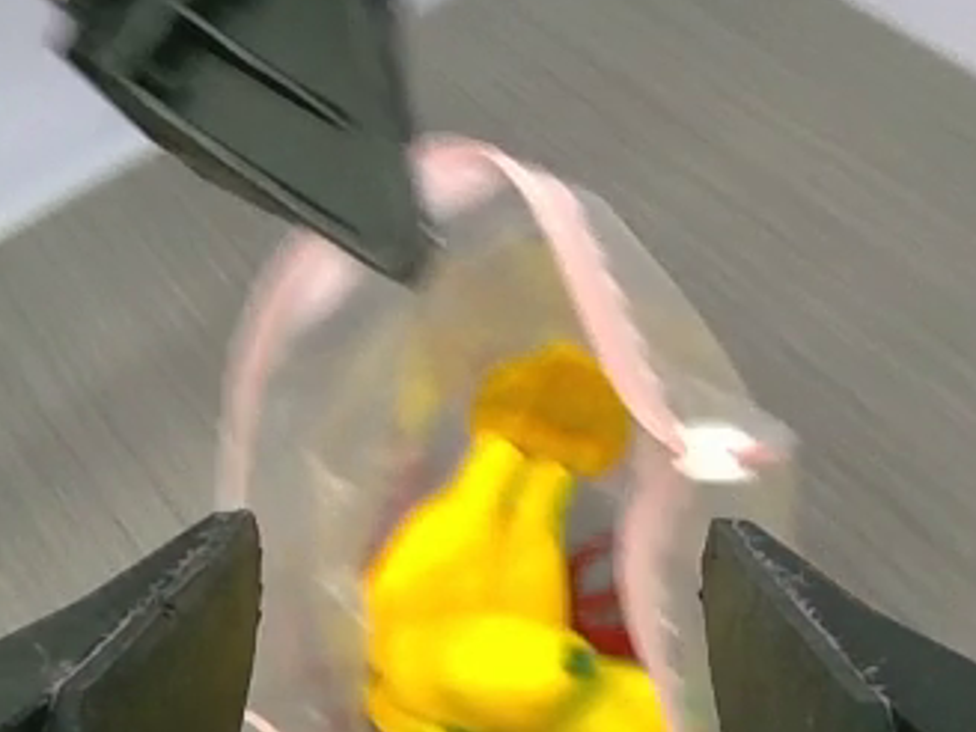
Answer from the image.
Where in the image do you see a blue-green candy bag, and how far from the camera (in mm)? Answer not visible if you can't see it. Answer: not visible
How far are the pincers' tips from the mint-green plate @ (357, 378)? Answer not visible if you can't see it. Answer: not visible
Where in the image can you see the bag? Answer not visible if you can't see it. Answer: (302, 406)
